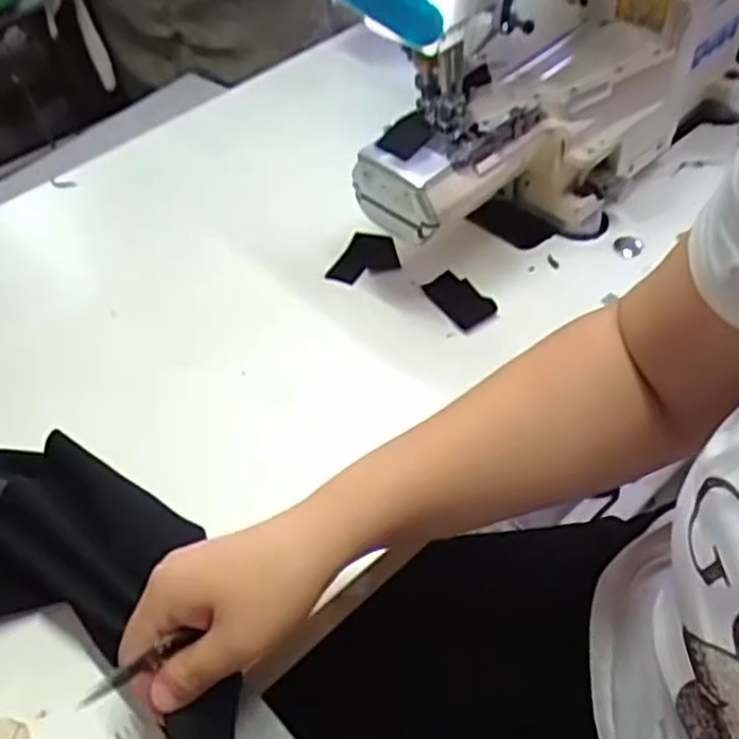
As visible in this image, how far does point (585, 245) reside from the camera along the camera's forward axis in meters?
0.633

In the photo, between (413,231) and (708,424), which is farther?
(413,231)

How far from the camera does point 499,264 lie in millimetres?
631

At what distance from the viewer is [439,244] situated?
622 mm

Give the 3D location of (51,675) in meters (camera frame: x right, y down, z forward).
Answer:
(-0.181, 0.174, 0.428)

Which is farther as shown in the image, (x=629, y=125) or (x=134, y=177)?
(x=134, y=177)

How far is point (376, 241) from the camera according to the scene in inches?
25.81

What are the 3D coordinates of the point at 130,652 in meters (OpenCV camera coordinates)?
(-0.117, 0.138, 0.366)

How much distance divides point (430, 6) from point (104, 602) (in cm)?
38.7

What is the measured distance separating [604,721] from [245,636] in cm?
25.1

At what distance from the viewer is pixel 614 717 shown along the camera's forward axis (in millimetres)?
453

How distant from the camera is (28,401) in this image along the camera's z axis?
1.020 metres

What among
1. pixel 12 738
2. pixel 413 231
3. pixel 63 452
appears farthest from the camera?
pixel 413 231

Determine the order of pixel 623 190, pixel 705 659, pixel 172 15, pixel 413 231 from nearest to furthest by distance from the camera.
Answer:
pixel 705 659, pixel 413 231, pixel 623 190, pixel 172 15

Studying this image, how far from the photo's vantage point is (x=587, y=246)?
63.4 cm

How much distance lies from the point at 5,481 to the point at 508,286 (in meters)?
0.396

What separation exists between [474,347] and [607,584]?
20.3 centimetres

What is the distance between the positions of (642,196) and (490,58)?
210 millimetres

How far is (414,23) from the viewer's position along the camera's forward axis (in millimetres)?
413

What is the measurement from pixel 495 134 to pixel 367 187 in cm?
10.0

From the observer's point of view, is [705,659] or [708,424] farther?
[708,424]

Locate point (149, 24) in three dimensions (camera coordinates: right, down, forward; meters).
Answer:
(-0.492, -0.770, 1.680)

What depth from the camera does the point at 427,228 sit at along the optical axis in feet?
1.787
